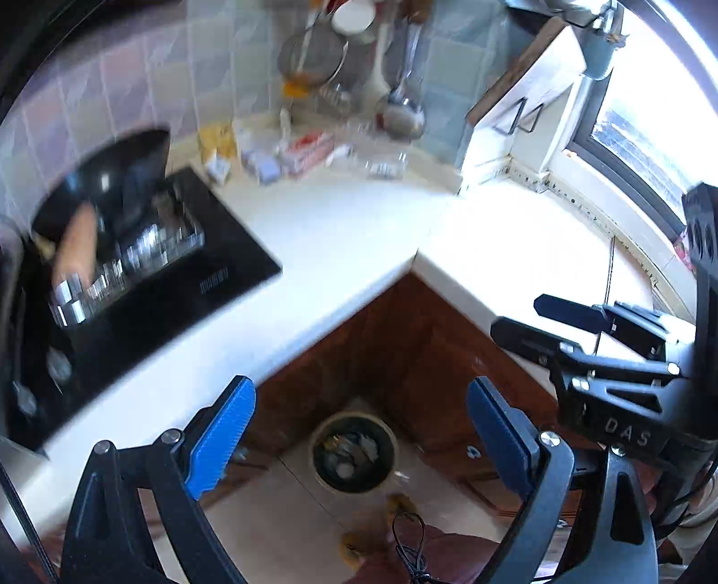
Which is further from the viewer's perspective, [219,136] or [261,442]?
[261,442]

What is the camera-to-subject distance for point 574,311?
0.461ft

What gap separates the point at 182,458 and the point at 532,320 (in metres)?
0.368

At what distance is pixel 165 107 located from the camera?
382mm

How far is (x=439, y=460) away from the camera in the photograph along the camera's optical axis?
706 millimetres

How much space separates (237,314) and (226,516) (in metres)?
0.853

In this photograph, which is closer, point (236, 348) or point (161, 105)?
point (236, 348)

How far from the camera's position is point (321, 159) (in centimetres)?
47.6

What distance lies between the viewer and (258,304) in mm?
282

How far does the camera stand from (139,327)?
241 millimetres

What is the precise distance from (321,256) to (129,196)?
24.2 cm

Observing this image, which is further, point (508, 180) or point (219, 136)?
point (508, 180)

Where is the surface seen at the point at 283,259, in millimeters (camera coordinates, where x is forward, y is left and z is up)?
(322, 90, 39)

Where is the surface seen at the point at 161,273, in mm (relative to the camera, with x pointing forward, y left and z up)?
(285, 246, 26)

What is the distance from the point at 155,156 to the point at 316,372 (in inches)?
15.66

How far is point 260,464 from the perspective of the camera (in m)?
0.654

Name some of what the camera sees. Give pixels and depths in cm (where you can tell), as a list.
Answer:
- wok [110, 178]
- loose cable [413, 549]
- round trash bin [391, 443]: 67.4 cm
- black cooktop [187, 286]: 27.9 cm
- white counter [340, 241]: 34.9 cm

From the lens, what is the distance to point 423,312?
1.374 feet
